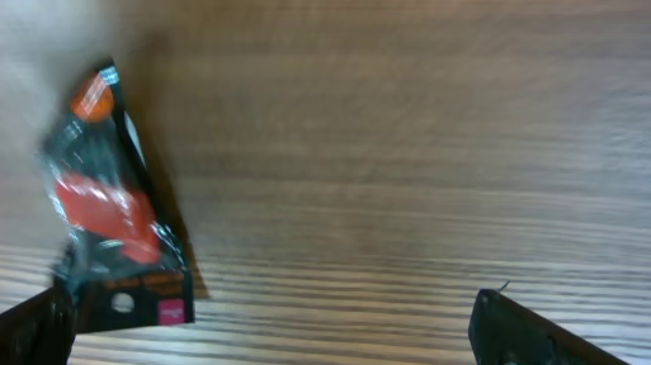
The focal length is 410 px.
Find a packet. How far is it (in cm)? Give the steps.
Pixel: (122, 274)
Edges: (61, 110), (141, 325)
Apparent size = √((141 − 61)² + (325 − 110)²) = 229 px
Physical size ≈ 12.1 cm
Distance = focal length × physical size / apparent size = 410 × 12.1 / 229 = 21.7 cm
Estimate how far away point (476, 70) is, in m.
0.193
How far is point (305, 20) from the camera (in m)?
0.202
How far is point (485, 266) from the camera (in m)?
0.204
